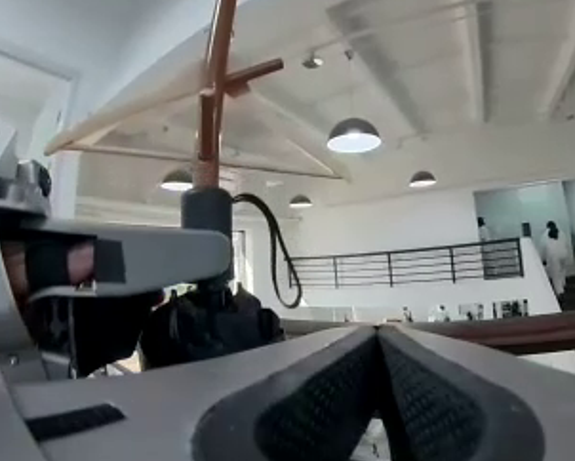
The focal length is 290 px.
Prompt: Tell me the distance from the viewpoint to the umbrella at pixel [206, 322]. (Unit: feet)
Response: Somewhere near 0.6 feet.

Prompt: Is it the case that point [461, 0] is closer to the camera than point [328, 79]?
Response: Yep

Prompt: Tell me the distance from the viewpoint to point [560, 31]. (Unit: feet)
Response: Around 6.3 feet.

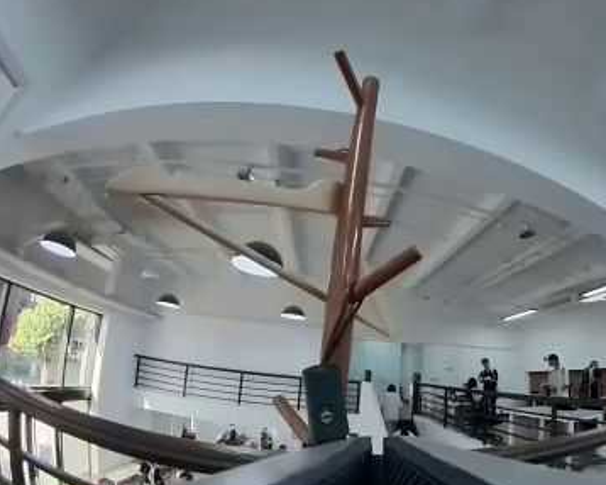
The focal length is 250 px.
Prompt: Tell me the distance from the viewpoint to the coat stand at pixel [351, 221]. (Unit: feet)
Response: Somewhere near 1.0 feet.

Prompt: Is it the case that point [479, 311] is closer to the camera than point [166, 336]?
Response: Yep

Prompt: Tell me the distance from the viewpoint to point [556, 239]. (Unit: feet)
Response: Around 9.0 feet.

